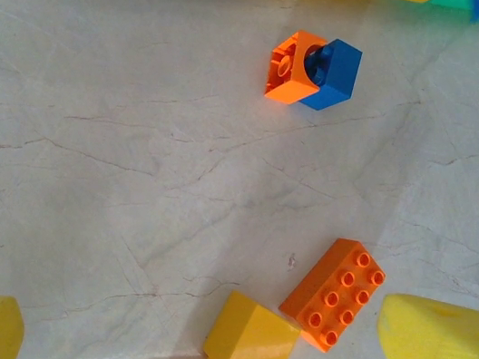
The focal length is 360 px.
For a straight-on approach to the yellow lego @ column 250, row 341, shift the end effector 2.7 centimetres to the right and 8.1 centimetres down.
The side of the gripper that the orange lego @ column 327, row 300 is on is the right.
The forward distance from the fingertips along the approach axis to the yellow lego @ column 250, row 341 is 5.8 centimetres.
